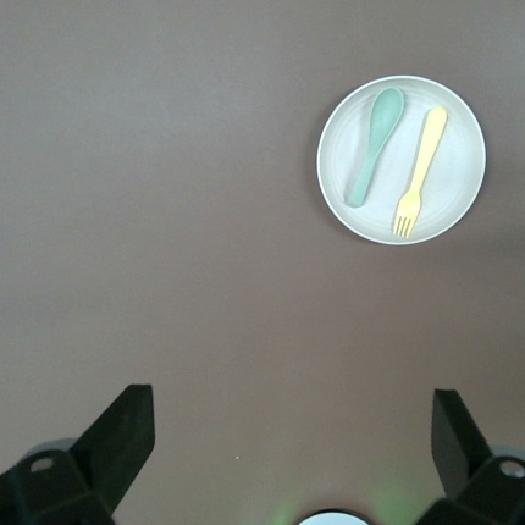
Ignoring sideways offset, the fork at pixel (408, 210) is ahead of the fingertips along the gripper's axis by 0.431 m.
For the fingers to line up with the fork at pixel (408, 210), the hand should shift 0.115 m right.
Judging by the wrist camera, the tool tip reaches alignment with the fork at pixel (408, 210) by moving up.
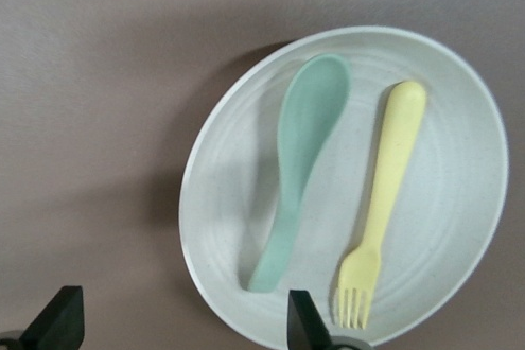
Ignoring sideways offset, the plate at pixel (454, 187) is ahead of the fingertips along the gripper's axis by 0.107 m.
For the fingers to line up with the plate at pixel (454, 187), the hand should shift 0.169 m right.
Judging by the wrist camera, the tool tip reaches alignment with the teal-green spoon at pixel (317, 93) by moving up.
